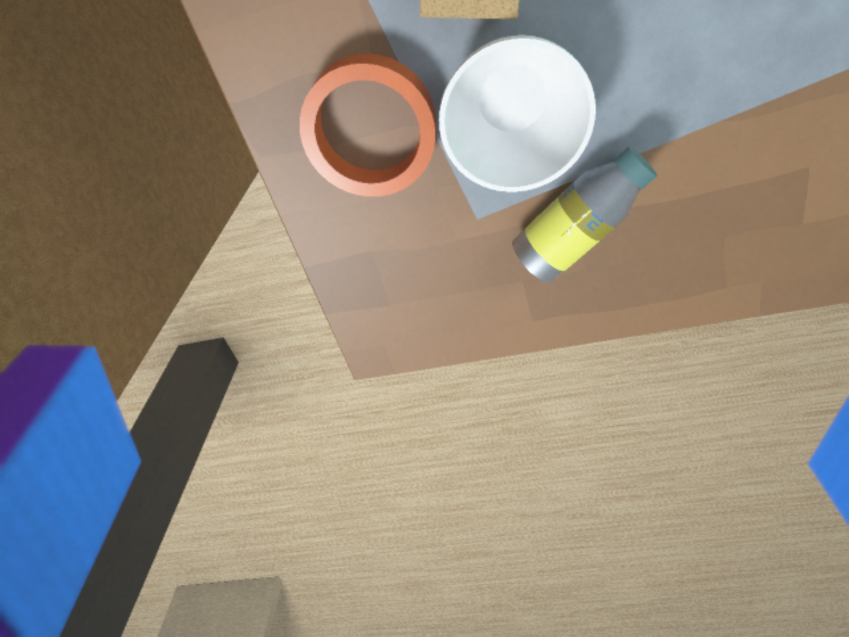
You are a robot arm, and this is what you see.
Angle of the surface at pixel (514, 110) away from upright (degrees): 90
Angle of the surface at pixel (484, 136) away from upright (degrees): 48
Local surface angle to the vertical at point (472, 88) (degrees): 48
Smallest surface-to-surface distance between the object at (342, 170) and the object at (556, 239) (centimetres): 9
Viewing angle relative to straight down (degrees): 39
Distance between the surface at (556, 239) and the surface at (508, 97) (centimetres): 11
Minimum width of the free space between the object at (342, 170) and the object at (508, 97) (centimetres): 1
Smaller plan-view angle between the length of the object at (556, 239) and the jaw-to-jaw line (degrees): 52
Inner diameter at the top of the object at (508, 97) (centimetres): 9
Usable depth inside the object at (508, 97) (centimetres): 4
